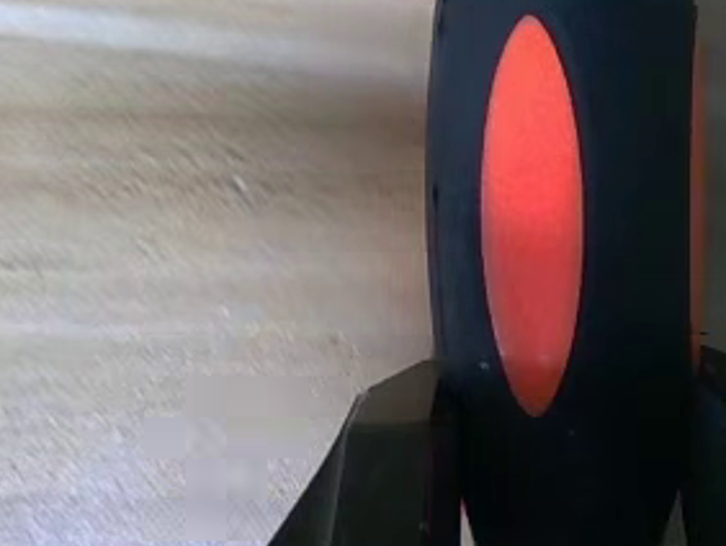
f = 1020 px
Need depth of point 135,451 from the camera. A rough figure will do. 11 cm.
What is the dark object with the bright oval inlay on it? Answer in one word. Handle
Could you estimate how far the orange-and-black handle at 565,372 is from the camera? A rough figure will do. 8 cm.
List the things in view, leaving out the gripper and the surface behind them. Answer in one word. Handle
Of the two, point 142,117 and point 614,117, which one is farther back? Point 142,117.
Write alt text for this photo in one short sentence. A black handle with a red-orange oval inlay is between dark gripper fingers, beside a blurry pale brown surface.
